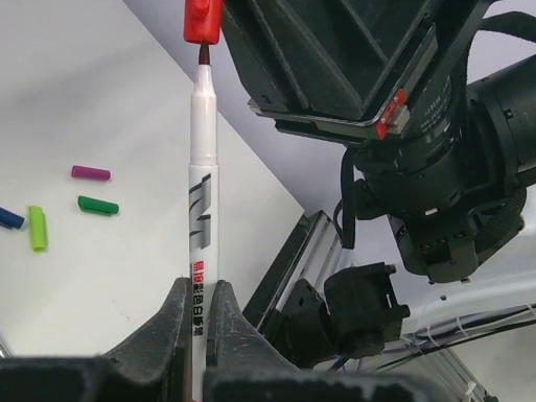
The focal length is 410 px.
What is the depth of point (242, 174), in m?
0.631
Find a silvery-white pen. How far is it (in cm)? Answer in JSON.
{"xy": [201, 198], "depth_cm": 12.6}
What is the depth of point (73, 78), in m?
0.489
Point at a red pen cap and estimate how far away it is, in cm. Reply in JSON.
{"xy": [203, 15], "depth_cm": 11.6}
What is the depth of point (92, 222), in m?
0.409
